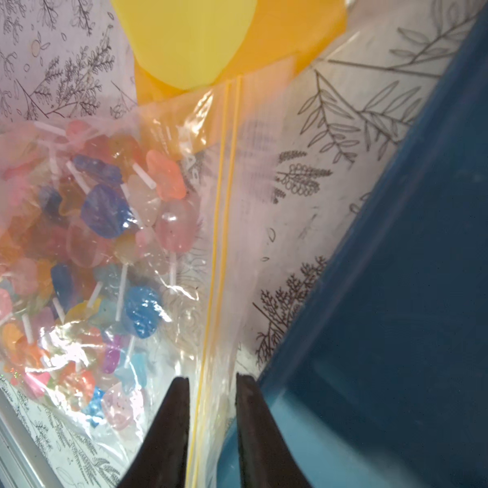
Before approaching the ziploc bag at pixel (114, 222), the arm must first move 46 mm left and 37 mm up.
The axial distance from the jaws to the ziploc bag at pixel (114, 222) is 55 mm.
